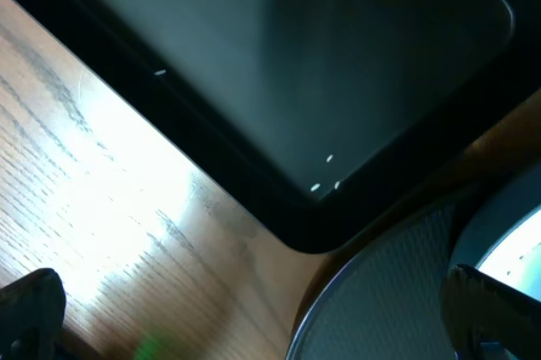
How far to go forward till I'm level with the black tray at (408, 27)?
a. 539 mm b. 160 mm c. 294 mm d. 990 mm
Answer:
b
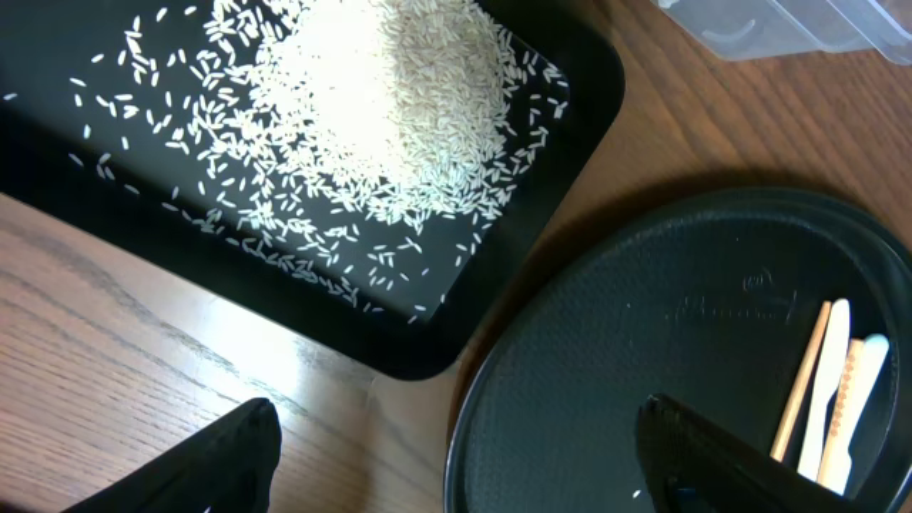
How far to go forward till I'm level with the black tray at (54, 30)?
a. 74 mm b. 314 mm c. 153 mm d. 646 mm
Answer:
c
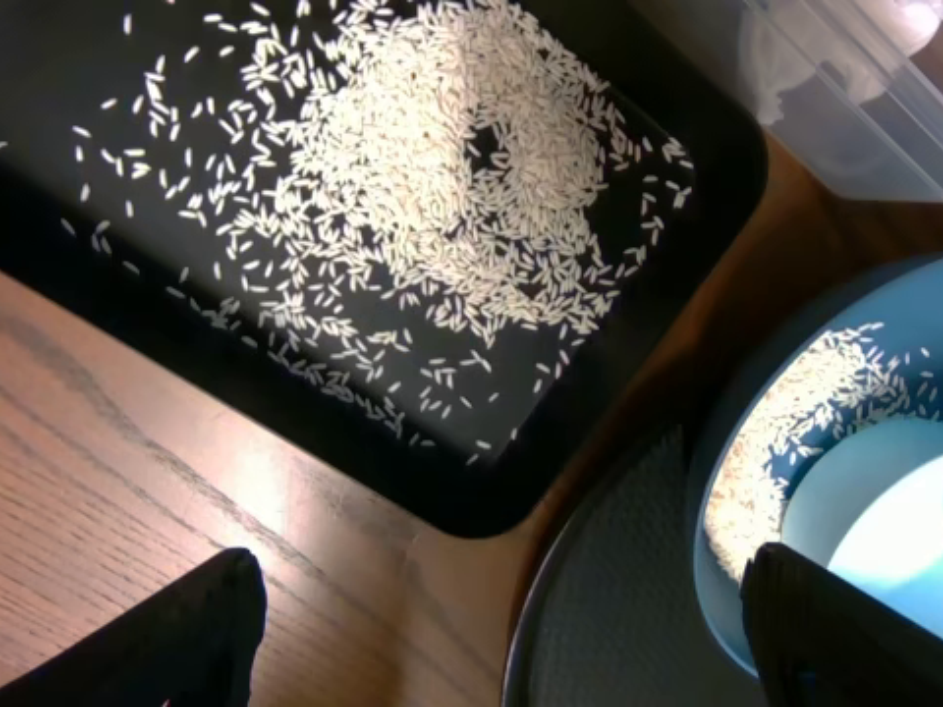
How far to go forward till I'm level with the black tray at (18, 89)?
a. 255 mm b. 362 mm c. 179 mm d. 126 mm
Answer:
c
